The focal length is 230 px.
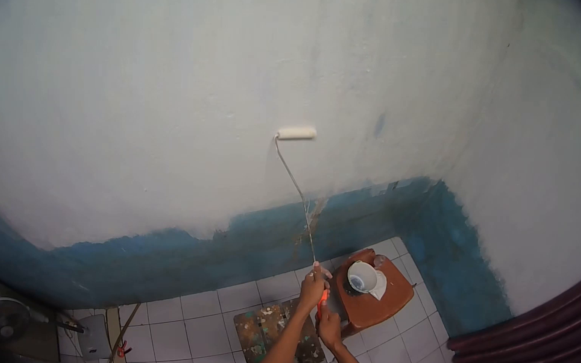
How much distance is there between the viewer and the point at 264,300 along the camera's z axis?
1.464m

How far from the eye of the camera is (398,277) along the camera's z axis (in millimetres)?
1219

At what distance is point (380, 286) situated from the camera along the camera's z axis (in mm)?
1183

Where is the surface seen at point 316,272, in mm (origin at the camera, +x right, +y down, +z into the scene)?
(68, 236, 576)

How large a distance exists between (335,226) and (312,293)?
783 millimetres

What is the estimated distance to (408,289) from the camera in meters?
1.170

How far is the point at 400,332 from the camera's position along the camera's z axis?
132.9cm

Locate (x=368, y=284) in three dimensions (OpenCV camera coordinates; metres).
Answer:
(0.436, 0.563, 1.153)

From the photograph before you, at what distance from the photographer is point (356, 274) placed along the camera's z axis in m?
1.254

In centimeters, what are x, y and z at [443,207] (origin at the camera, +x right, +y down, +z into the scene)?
(105.0, 15.2, 134.2)

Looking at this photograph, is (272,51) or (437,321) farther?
(437,321)

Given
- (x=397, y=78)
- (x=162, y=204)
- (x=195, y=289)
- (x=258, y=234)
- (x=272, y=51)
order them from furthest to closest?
(x=195, y=289) > (x=258, y=234) > (x=162, y=204) > (x=397, y=78) > (x=272, y=51)

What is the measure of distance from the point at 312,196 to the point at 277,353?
65.9cm

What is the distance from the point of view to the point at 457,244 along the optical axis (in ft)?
4.042

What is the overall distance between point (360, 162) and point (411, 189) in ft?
1.880

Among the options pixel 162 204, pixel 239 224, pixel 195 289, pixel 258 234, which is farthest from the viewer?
pixel 195 289

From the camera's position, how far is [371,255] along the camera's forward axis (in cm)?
133.9

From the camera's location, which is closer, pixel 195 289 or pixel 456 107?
pixel 456 107

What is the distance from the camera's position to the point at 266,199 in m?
0.881

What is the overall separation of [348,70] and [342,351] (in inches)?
28.61

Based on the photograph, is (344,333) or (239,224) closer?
(239,224)

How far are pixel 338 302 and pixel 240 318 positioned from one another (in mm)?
716

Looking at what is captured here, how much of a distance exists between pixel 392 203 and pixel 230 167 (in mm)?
1016
